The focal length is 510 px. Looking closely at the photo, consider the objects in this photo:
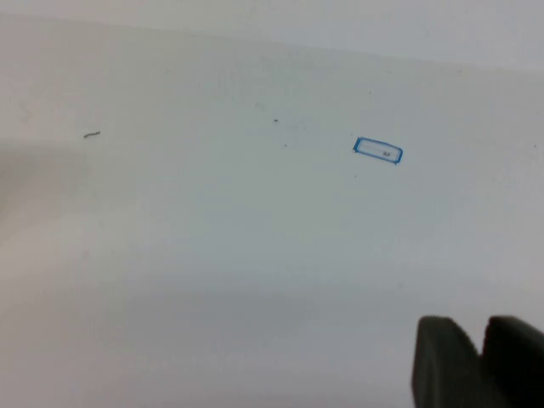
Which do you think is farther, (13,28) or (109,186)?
(13,28)

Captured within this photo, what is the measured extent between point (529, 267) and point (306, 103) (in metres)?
0.216

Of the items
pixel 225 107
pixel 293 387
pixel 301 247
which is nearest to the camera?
pixel 293 387

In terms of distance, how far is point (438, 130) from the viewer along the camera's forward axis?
0.433 metres

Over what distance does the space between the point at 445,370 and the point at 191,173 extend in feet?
0.932

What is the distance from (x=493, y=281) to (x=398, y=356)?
9.0 centimetres

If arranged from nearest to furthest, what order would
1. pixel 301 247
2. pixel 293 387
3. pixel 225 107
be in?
pixel 293 387
pixel 301 247
pixel 225 107

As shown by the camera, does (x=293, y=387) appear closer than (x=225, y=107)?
Yes

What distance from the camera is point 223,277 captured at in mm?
292

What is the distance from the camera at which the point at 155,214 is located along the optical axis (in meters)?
0.319

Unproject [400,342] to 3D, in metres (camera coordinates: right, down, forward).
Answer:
(0.073, 0.072, 0.279)

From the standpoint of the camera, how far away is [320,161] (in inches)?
15.22

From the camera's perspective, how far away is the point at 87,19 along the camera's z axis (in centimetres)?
49.2

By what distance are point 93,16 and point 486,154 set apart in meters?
0.377

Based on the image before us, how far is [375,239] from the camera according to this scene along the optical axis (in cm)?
33.2

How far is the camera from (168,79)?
0.442 metres

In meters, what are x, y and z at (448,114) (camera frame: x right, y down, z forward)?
(0.160, -0.084, 0.452)

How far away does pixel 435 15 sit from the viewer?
488mm

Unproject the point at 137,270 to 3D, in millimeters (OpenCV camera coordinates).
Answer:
(-71, 34, 286)

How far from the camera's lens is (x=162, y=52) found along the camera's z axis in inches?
18.54

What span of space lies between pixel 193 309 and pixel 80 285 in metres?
0.061

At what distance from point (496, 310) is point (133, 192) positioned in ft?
0.762

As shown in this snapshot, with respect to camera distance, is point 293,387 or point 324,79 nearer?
point 293,387
